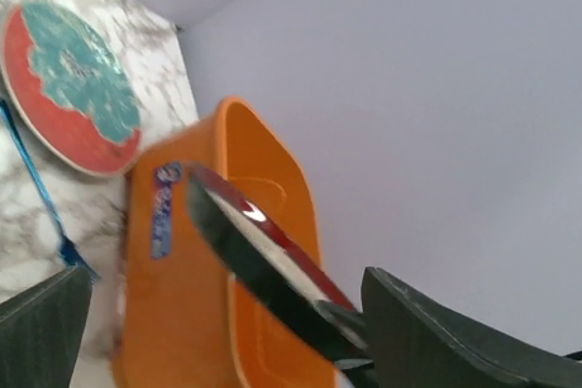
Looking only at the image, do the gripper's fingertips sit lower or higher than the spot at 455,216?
lower
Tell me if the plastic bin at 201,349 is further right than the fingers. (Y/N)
N
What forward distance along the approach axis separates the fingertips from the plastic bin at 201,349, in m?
0.123 m
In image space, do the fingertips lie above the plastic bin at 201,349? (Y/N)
Y
